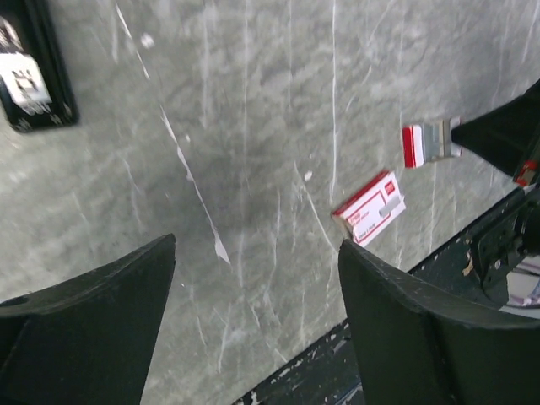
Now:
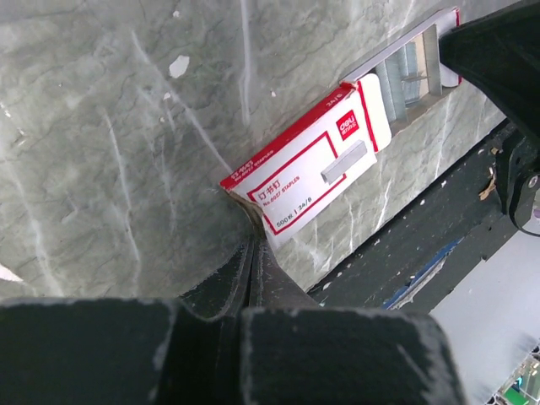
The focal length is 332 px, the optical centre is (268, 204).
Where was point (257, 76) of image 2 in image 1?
[337, 183]
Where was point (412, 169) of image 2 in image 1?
[414, 243]
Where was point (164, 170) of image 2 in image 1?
[294, 220]
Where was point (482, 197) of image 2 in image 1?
[465, 273]
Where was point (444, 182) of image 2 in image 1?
[436, 257]
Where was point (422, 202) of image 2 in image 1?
[422, 267]
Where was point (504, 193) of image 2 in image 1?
[480, 274]
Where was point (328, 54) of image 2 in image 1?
[368, 176]
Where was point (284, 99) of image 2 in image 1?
[348, 195]
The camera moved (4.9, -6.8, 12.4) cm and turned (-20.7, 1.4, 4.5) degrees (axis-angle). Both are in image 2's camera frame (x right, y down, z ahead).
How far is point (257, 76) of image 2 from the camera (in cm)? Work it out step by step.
Same point in image 1: (337, 183)
Lens distortion: small
Corrected for the turn = (337, 183) rotated by (20.7, -1.4, -4.5) degrees = (328, 49)
Disparity in x = 328 − 257 = 71 px
Pixels from centre = 328 − 268 = 60 px
Depth = (focal length × move right − pixels from centre × move ahead) ÷ disparity = (332 × 4.9 − 60 × 12.4) ÷ 71 = (1626.8 − 744) ÷ 71 = 882.8 ÷ 71 = 12.4 cm
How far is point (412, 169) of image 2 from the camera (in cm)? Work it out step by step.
Same point in image 1: (414, 243)
Lens distortion: small
Corrected for the turn = (414, 243) rotated by (20.7, -1.4, -4.5) degrees = (406, 110)
Disparity in y = 110 − 169 = -59 px
Pixels from centre = 110 − 204 = -94 px
Depth = (focal length × move down − pixels from centre × move ahead) ÷ disparity = (332 × (-6.8) − (-94) × 12.4) ÷ (-59) = (-2257.6 − (-1165.6)) ÷ (-59) = -1092 ÷ (-59) = 18.5 cm
